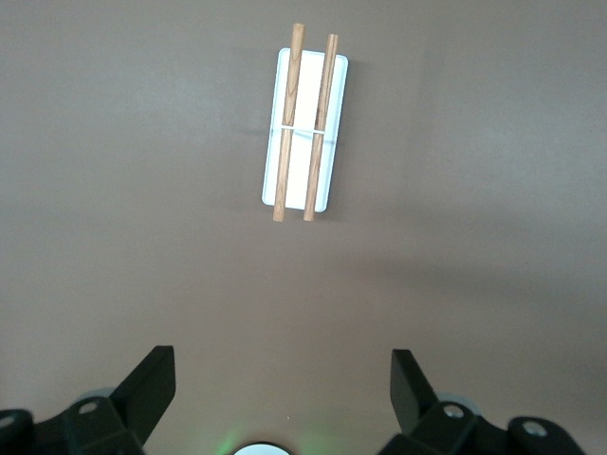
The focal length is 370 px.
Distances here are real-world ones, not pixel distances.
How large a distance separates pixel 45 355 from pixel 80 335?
0.084 m

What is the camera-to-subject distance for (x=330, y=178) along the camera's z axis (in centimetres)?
58.2

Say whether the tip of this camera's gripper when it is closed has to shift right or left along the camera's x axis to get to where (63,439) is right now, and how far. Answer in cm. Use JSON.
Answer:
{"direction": "left", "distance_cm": 5.5}

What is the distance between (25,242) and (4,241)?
0.037 m

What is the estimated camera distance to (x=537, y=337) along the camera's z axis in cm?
64.7

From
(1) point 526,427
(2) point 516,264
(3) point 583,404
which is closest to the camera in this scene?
(1) point 526,427

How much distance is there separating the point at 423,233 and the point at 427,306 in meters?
0.131

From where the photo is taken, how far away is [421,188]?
0.599 meters

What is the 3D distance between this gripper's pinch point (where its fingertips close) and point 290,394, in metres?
0.576

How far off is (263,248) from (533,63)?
0.512 meters

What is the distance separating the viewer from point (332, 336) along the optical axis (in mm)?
658

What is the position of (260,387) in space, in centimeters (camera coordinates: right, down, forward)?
(-8.6, 29.1, 68.5)

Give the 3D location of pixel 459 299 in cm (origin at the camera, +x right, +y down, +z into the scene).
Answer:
(26.6, 11.7, 63.6)

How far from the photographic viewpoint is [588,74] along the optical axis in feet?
1.820

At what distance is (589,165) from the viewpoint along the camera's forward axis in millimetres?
582

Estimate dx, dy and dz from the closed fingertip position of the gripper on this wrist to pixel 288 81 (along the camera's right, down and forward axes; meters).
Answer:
(-0.011, -0.247, 0.285)

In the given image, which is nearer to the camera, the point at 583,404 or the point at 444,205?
the point at 444,205

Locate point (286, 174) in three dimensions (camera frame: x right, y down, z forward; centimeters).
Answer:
(-2.5, -7.3, 47.2)

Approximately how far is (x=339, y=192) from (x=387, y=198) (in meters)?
0.080

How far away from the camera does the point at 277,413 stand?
2.283 ft

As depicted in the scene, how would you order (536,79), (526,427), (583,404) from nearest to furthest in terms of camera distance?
1. (526,427)
2. (536,79)
3. (583,404)

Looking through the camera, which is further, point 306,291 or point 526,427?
point 306,291

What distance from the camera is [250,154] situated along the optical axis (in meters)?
0.597

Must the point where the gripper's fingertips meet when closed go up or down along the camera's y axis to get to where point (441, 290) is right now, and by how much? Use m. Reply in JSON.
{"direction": "down", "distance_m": 0.040}

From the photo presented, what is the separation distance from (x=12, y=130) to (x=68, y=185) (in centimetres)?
12.2

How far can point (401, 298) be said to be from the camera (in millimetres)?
639

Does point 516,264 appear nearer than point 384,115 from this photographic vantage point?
No
